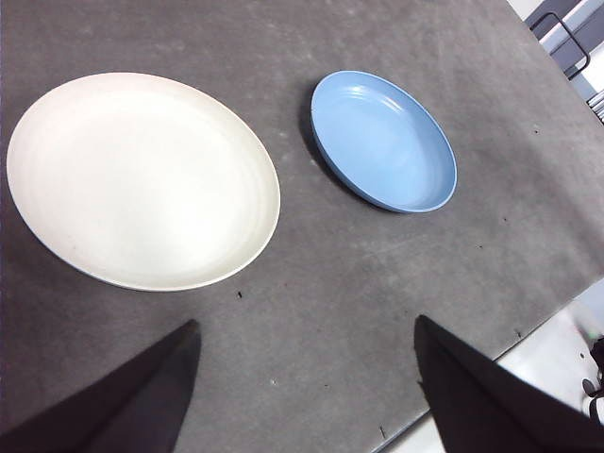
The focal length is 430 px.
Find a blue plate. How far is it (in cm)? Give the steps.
Location: (384, 141)
Edge pixels: (320, 82), (442, 205)
Span in pixels = sqrt((442 - 320)**2 + (205 - 82)**2) = 173 px
Real span ~ 19.9 cm
Distance = focal length * real span / span in pixels = 430 * 19.9 / 173 = 49.5 cm
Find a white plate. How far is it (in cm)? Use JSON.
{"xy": [142, 180], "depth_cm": 35.2}
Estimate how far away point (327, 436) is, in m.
0.326
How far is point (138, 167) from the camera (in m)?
0.356
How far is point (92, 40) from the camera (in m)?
0.401
